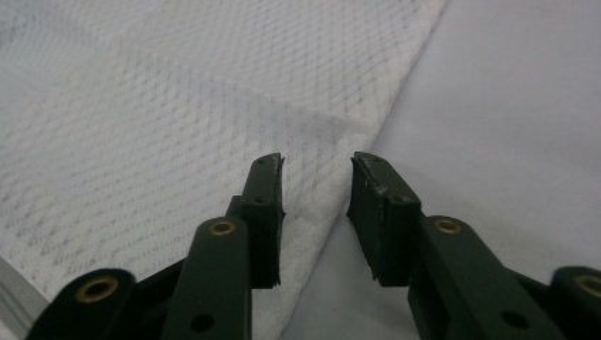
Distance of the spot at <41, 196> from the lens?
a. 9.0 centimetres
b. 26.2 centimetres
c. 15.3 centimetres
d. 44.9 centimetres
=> c
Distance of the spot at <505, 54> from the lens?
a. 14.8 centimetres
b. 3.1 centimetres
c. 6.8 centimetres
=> a
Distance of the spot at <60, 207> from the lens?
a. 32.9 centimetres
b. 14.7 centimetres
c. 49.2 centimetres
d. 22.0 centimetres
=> b
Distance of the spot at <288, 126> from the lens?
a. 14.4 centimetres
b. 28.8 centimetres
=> a
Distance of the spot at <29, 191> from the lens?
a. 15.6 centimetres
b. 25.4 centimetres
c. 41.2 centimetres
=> a
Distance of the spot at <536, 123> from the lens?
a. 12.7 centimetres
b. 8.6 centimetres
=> a
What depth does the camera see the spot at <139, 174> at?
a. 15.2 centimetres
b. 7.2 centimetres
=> a
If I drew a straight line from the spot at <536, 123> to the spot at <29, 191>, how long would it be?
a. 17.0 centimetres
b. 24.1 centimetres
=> b
